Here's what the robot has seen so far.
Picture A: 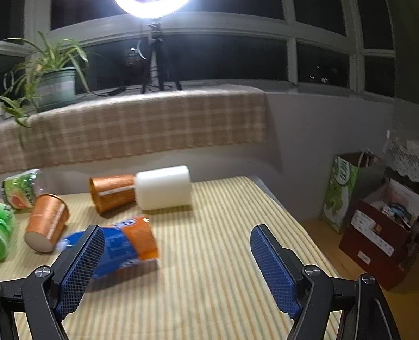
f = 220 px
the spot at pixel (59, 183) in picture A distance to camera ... 44.2 centimeters
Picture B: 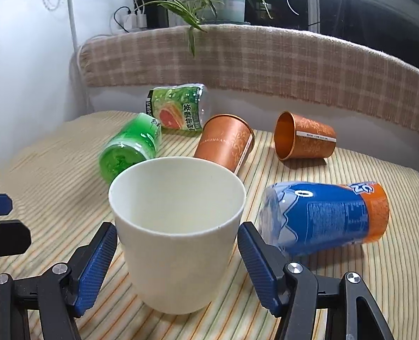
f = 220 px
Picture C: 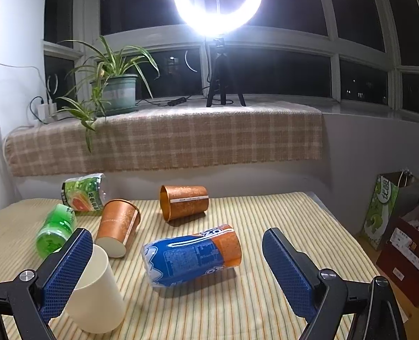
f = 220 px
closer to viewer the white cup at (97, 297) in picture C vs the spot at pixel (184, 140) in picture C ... the white cup at (97, 297) in picture C
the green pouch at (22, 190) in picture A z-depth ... 31.2 centimeters
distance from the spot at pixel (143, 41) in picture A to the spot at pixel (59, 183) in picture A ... 94.0 centimeters
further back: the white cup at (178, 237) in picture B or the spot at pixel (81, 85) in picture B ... the spot at pixel (81, 85) in picture B
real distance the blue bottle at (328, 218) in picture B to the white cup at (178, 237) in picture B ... 12.2 centimeters
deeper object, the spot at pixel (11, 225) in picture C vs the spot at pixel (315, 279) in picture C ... the spot at pixel (11, 225) in picture C
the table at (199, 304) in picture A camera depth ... 20.9 centimeters
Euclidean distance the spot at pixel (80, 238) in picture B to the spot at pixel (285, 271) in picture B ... 19.5 centimeters
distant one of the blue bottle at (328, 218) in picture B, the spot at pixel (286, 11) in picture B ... the spot at pixel (286, 11) in picture B
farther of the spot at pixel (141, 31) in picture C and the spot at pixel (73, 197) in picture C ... the spot at pixel (141, 31) in picture C
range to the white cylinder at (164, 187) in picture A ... 35.9 centimeters
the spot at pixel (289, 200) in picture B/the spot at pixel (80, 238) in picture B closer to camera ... the spot at pixel (289, 200) in picture B
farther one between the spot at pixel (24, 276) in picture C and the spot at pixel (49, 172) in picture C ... the spot at pixel (49, 172) in picture C
